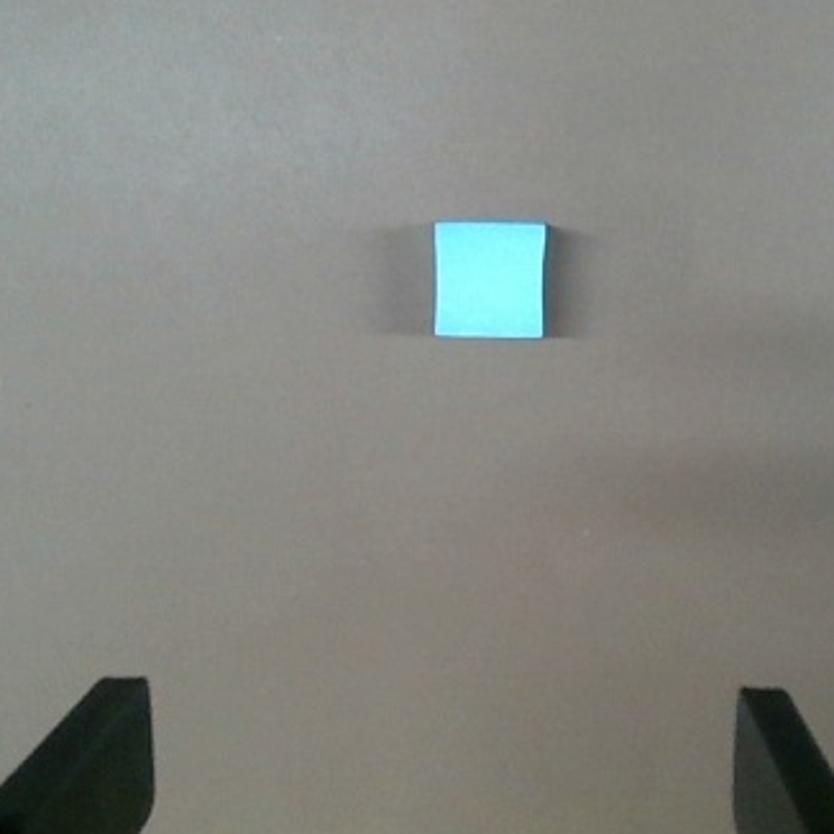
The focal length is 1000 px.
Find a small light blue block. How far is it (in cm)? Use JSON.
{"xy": [489, 262], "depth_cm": 53.4}
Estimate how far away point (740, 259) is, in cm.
59.1
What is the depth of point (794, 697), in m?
0.63
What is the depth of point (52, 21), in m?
0.57
